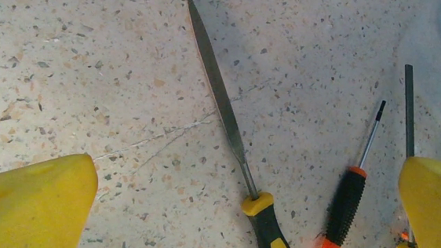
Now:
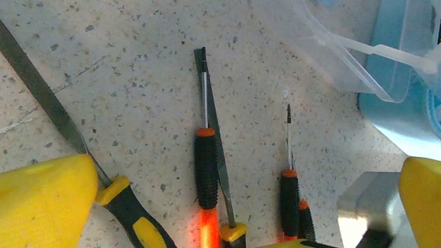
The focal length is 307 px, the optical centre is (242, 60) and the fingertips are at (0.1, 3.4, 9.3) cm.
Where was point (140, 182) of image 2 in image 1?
[276, 203]
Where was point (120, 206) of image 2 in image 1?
[263, 221]
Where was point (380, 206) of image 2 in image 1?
out of view
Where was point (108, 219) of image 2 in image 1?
[246, 230]
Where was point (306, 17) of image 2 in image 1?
out of view
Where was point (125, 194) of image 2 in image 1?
[268, 211]
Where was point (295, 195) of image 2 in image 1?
out of view
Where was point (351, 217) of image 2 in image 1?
out of view
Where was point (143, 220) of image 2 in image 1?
[279, 241]
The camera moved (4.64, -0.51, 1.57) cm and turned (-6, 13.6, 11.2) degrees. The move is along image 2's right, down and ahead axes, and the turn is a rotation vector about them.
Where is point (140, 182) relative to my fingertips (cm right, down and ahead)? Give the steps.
Match in image 1: (276, 203)
Lens distortion: small
Without the rotation = (276, 203) rotated by (6, -13.6, -11.2) degrees = (226, 163)
Disparity in x = 226 - 140 = 86 px
Pixels from centre = 226 - 242 = -16 px
Depth = (focal length * move right - pixels from centre * move ahead) / disparity = (307 * 4.64 - (-16) * 1.57) / 86 = (1424.48 - (-25.12)) / 86 = 1449.6 / 86 = 16.9 cm
Right of the camera = (x - centre x) * depth / focal length = (140 - 242) * 16.9 / 307 = -5.6 cm
Down from the camera = (y - centre y) * depth / focal length = (182 - 60) * 16.9 / 307 = 6.7 cm
Offset = (right, down, depth) - fingertips = (-5.6, 6.7, 16.9) - (0.1, 3.4, 9.3) = (-5.7, 3.3, 7.6) cm
Between the fingers? no
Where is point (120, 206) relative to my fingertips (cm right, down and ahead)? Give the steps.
Match in image 1: (263, 221)
Lens distortion: small
Without the rotation = (263, 221) rotated by (6, -13.6, -11.2) degrees = (217, 182)
Disparity in x = 217 - 120 = 97 px
Pixels from centre = 217 - 242 = -25 px
Depth = (focal length * move right - pixels from centre * move ahead) / disparity = (307 * 4.64 - (-25) * 1.57) / 97 = (1424.48 - (-39.25)) / 97 = 1463.73 / 97 = 15.1 cm
Right of the camera = (x - centre x) * depth / focal length = (120 - 242) * 15.1 / 307 = -6.0 cm
Down from the camera = (y - centre y) * depth / focal length = (206 - 60) * 15.1 / 307 = 7.2 cm
Offset = (right, down, depth) - fingertips = (-6.0, 7.2, 15.1) - (0.1, 3.4, 9.3) = (-6.1, 3.8, 5.8) cm
Between the fingers? no
